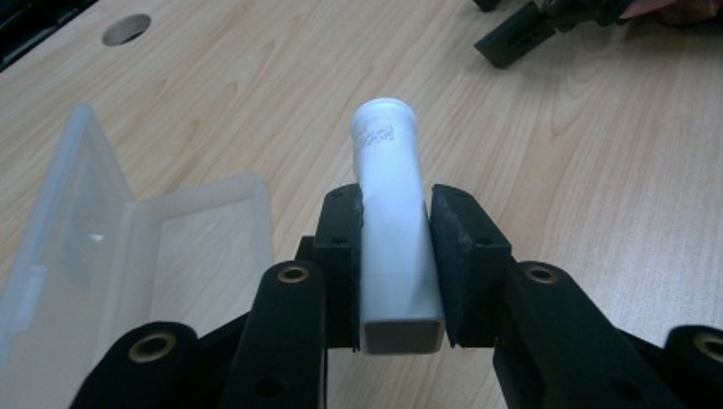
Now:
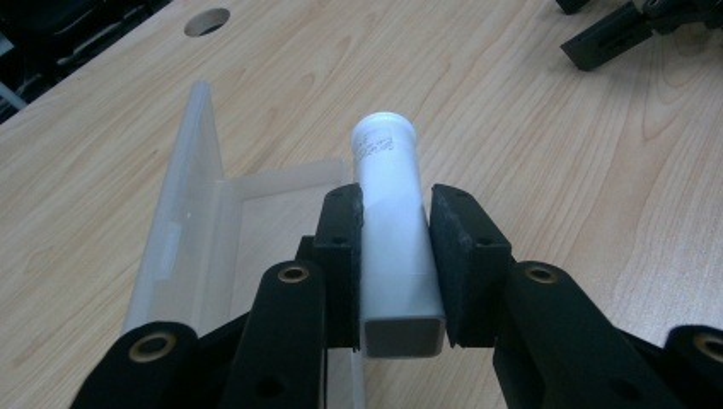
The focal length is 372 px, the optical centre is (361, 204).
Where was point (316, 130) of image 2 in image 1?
[238, 141]
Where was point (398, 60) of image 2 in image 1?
[321, 64]
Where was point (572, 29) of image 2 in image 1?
[487, 27]
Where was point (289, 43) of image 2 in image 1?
[212, 50]
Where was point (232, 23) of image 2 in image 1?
[153, 29]
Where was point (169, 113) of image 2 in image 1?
hidden
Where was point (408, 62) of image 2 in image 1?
[331, 65]
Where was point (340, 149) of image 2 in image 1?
[261, 160]
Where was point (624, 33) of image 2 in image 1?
[530, 31]
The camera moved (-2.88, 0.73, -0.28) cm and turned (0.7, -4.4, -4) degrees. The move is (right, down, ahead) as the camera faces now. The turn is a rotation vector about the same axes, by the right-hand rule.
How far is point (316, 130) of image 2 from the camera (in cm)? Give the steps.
Match in image 1: (238, 141)
Lens distortion: small
Corrected for the turn = (238, 141) rotated by (-0.7, 4.4, 4) degrees = (274, 140)
Disparity in x = 274 - 316 = -42 px
Pixels from centre = 274 - 361 = -87 px
Depth = (focal length * move right - pixels from centre * move ahead) / disparity = (372 * (-2.88) - (-87) * (-0.28)) / (-42) = (-1071.36 - 24.36) / (-42) = -1095.72 / (-42) = 26.1 cm
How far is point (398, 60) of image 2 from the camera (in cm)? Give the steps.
Match in image 1: (321, 64)
Lens distortion: small
Corrected for the turn = (321, 64) rotated by (-0.7, 4.4, 4) degrees = (359, 68)
Disparity in x = 359 - 398 = -39 px
Pixels from centre = 359 - 361 = -2 px
Depth = (focal length * move right - pixels from centre * move ahead) / disparity = (372 * (-2.88) - (-2) * (-0.28)) / (-39) = (-1071.36 - 0.56) / (-39) = -1071.92 / (-39) = 27.5 cm
